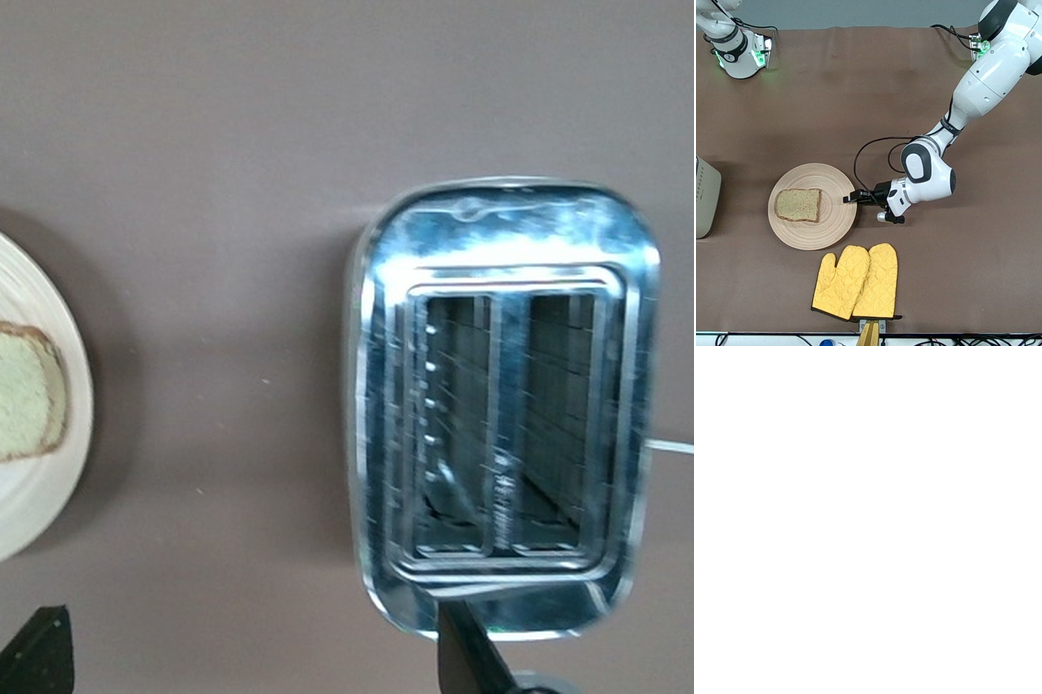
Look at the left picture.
Side to side, the width of the toaster seen at <505, 410> is about 157 millimeters.
